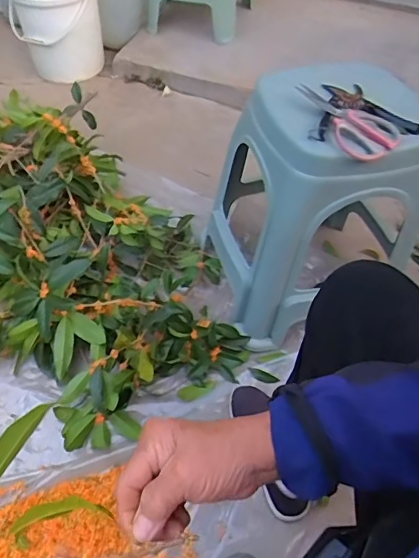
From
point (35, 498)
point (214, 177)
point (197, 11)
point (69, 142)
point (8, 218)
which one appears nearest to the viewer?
point (35, 498)

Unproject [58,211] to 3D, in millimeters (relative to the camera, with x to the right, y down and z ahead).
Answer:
(-417, -185, 1293)

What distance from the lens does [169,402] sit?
992 millimetres

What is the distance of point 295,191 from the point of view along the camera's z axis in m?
0.811

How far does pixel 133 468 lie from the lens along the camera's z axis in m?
0.354

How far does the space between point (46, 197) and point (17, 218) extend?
0.086m

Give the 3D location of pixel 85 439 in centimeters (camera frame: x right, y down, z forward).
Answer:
(-24.7, 32.1, 93.9)

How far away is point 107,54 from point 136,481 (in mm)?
2094

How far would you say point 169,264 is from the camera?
1.206 meters

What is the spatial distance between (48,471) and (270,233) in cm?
60.4

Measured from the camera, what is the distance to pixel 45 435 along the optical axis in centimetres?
94.4

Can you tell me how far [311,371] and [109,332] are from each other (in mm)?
554

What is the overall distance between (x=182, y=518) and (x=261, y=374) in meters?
0.666

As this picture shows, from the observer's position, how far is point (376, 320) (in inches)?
22.97

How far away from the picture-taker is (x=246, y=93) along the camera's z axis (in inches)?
72.29

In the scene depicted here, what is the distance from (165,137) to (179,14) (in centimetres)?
76.3

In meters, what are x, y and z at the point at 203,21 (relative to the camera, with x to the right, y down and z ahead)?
(-0.028, -1.097, 2.040)

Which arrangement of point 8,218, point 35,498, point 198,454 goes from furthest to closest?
point 8,218
point 35,498
point 198,454

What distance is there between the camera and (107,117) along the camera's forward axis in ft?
5.729

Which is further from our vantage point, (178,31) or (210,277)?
(178,31)

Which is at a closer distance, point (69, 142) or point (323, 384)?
point (323, 384)

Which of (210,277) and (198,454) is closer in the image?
(198,454)

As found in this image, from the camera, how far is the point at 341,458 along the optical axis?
35.9cm
